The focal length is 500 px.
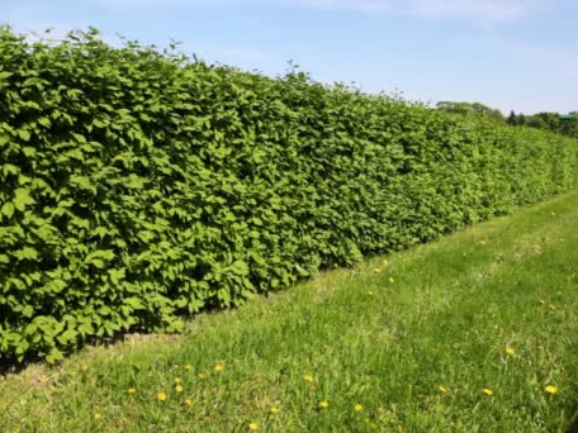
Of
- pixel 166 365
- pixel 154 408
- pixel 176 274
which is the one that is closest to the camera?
pixel 154 408

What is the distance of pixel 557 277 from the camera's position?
632 centimetres

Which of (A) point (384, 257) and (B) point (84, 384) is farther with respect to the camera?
(A) point (384, 257)

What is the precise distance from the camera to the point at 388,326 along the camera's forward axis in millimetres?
4646

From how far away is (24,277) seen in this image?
11.9ft

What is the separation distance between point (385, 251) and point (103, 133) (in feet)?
17.2

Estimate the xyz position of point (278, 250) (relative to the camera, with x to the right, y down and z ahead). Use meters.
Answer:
(-0.12, 0.38, 5.70)

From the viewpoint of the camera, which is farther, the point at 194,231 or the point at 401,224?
the point at 401,224

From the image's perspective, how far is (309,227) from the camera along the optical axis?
6242 millimetres

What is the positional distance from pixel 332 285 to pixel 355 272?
723mm

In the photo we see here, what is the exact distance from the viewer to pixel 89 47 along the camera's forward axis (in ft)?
13.3

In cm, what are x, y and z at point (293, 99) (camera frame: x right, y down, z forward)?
(5, -138, 594)

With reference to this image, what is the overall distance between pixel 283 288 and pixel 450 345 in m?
2.28

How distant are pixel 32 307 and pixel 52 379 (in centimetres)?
55

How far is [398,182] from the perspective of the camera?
7855 mm

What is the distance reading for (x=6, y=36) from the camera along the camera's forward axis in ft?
11.8

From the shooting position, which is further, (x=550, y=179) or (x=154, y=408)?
(x=550, y=179)

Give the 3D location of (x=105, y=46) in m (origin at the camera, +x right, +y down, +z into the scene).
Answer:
(-1.49, -1.39, 4.11)

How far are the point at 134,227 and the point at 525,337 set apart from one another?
137 inches

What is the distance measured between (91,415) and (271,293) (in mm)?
2858

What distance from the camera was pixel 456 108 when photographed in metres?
12.0

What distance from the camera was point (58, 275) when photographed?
3786 millimetres

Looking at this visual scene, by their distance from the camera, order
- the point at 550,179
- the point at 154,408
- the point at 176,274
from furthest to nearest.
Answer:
the point at 550,179 → the point at 176,274 → the point at 154,408
